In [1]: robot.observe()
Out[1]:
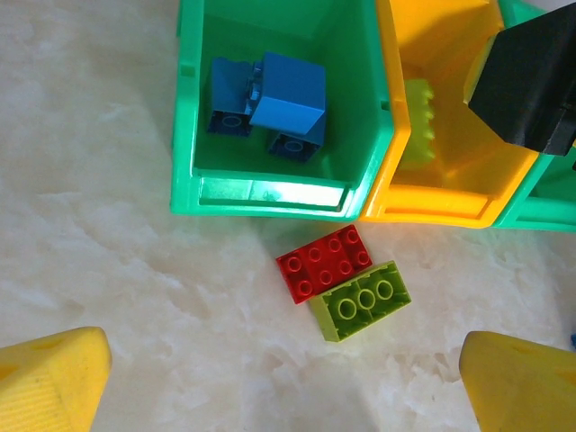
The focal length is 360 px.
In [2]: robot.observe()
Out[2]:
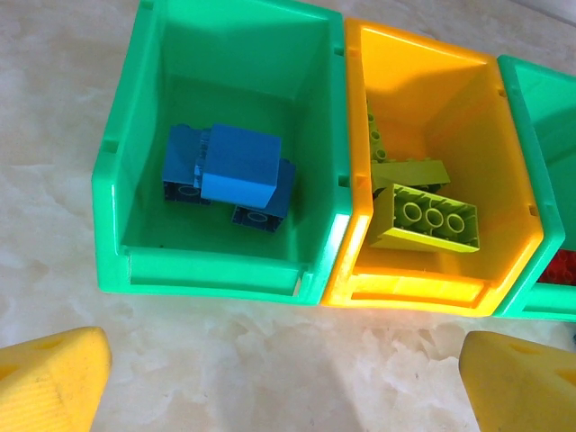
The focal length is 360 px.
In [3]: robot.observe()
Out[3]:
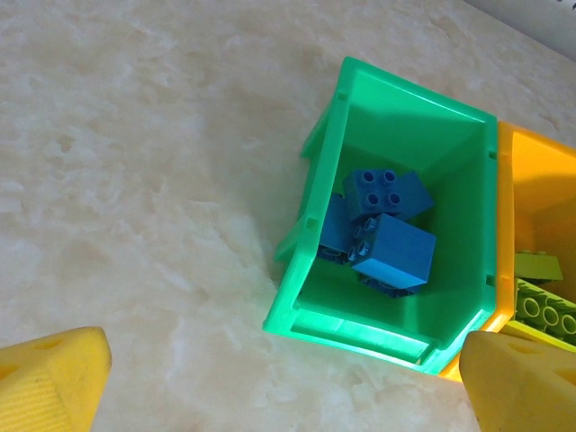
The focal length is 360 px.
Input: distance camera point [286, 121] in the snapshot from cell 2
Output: 279 mm
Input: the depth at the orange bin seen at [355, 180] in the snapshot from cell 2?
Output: 183 mm
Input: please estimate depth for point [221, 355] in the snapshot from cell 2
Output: 211 mm
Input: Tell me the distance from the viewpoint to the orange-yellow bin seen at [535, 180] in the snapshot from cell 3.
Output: 288 mm
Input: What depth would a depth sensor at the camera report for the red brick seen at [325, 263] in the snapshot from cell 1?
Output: 235 mm
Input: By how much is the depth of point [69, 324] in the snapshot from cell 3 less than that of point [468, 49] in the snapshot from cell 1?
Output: 75 mm
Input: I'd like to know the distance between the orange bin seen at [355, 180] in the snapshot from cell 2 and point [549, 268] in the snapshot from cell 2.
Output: 194 mm
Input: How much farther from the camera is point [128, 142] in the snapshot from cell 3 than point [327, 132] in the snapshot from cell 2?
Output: 64 mm
